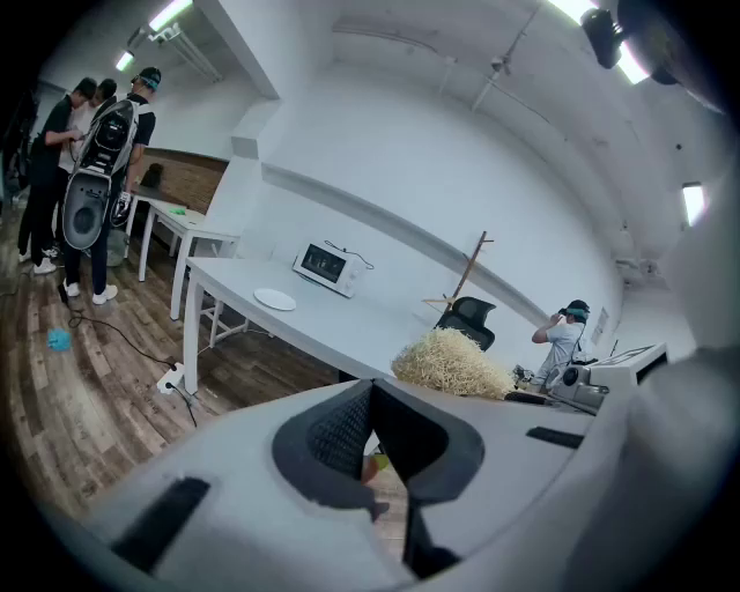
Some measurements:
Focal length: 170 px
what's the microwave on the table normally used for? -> heating up food
Guess how far pixel (417, 235) is from the lens. Give it in meters. Just the number. -> 1.48
Camera-to-spot at (452, 364) range? Give it in meters. Just the number. -> 0.11
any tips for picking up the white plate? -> grip it by the rim and keep it level
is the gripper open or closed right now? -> the gripper looks partly open, with a gap between its fingers.
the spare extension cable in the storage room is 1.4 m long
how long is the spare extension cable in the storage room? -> 1.4 m
